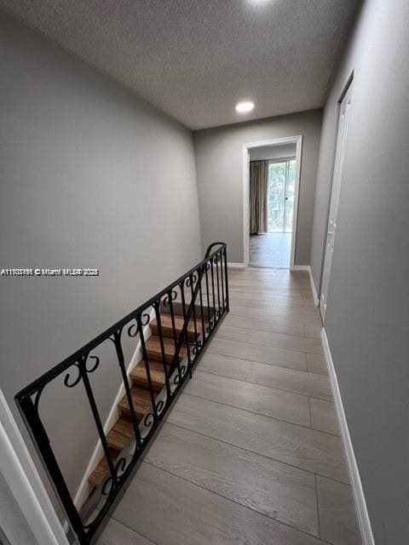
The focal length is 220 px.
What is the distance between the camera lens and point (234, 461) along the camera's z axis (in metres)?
1.22

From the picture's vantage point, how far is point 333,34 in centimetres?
159

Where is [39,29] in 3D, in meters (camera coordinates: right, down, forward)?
(-1.07, -1.59, 1.42)

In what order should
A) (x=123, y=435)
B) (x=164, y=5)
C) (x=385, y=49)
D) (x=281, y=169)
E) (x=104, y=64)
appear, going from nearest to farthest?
1. (x=385, y=49)
2. (x=164, y=5)
3. (x=104, y=64)
4. (x=123, y=435)
5. (x=281, y=169)

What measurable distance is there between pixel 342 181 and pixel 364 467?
173 centimetres

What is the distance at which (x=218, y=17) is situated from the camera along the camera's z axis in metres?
1.40

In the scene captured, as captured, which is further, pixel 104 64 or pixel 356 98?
pixel 104 64

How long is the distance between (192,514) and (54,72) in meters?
2.81

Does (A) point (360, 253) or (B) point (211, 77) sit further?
(B) point (211, 77)

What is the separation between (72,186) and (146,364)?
4.84 feet

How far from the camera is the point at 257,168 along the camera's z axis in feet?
22.5

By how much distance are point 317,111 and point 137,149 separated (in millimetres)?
2570

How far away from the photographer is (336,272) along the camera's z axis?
1672 millimetres

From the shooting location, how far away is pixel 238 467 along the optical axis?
119 centimetres

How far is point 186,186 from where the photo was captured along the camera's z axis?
11.8 ft

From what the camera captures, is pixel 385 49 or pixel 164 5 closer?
pixel 385 49

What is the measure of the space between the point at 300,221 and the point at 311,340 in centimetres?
220

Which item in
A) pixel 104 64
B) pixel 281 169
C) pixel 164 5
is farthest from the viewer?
pixel 281 169

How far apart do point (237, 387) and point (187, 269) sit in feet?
7.69

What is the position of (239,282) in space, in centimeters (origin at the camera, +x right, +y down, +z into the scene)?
(59, 16, 362)

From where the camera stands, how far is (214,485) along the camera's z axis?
3.69ft

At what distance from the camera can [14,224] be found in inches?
53.9

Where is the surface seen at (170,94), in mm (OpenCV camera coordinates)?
(-367, -1945, 2379)
